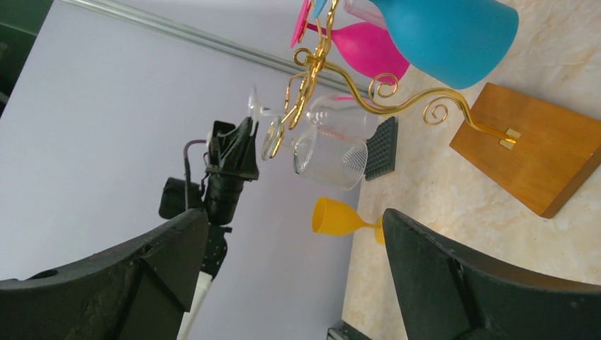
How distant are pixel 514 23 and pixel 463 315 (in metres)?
0.289

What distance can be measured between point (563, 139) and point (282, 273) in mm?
689

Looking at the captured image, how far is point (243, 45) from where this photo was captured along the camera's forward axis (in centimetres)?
90.2

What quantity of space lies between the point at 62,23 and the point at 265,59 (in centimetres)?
54.0

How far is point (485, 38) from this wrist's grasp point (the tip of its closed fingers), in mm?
243

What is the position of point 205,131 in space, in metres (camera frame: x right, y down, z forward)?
(-0.268, -0.114, 0.858)

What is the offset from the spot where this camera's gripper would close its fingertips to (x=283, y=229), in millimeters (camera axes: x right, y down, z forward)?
(-44, 144, 722)

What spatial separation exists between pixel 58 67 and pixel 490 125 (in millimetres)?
989

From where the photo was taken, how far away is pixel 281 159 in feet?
2.964

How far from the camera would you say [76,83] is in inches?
30.99

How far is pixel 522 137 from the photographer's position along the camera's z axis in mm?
411

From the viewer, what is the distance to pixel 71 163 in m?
0.757

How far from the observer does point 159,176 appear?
0.809m

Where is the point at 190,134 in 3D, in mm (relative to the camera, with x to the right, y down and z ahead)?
(-305, -102, 845)

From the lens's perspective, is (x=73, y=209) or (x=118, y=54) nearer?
(x=73, y=209)

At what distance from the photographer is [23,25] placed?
1.249m

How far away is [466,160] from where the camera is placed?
0.528m

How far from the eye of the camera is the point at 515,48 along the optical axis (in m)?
0.485

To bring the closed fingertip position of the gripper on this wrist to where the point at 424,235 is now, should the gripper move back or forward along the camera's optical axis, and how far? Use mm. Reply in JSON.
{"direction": "back", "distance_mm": 45}

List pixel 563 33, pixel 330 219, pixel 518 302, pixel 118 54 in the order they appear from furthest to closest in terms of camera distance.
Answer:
pixel 118 54, pixel 330 219, pixel 563 33, pixel 518 302

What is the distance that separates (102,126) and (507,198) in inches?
35.40

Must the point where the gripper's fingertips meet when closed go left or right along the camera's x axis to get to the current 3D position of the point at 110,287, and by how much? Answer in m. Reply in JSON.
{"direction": "left", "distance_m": 0.042}

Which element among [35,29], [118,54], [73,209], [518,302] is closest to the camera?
[518,302]

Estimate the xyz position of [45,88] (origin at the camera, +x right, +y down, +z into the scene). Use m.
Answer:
(-0.645, -0.210, 0.766)

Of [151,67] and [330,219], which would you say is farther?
[151,67]

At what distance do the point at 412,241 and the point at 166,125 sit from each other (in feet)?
2.766

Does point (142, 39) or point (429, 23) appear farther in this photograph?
point (142, 39)
